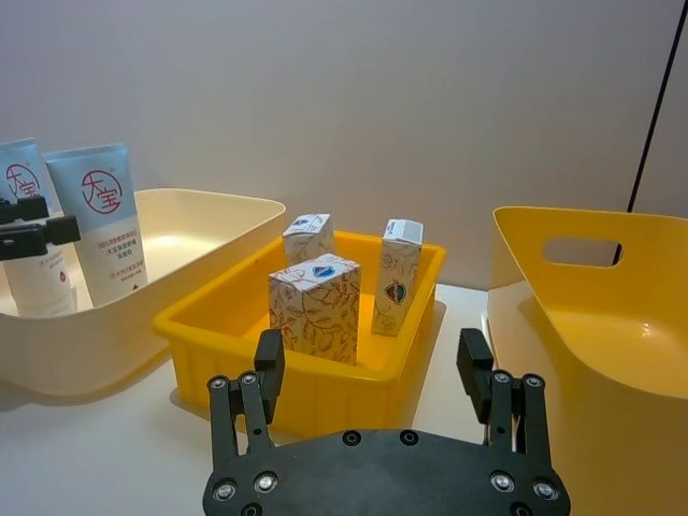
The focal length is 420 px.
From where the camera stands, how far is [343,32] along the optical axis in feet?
1.53

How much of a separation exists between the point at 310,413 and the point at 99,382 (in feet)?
0.56

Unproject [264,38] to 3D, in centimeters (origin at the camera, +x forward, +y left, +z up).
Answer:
(50.1, 9.7, 26.2)

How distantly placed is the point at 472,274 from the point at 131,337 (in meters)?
0.37

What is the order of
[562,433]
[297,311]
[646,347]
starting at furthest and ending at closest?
[646,347], [297,311], [562,433]

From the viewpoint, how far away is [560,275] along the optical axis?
447mm

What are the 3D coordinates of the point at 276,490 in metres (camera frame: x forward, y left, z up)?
(0.106, 0.017, -0.059)

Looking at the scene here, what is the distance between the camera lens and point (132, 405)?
0.32 meters

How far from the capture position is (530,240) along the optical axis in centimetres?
43.7

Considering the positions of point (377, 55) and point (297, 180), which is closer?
point (377, 55)

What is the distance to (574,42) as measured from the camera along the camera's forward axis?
0.40 m

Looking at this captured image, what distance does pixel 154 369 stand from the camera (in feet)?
1.17

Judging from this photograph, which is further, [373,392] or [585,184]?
[585,184]

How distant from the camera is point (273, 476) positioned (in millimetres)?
112

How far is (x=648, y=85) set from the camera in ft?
1.28

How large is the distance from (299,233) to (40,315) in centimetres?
27.1

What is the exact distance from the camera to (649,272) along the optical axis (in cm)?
42.5

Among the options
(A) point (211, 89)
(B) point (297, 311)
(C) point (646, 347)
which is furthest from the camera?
(A) point (211, 89)

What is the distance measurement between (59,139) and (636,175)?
814 mm

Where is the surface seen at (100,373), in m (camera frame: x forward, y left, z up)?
(0.319, 0.187, -0.088)

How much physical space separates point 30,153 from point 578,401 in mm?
483

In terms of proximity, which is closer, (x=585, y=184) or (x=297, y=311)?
(x=297, y=311)

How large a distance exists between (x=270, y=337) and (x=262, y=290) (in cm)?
26.5
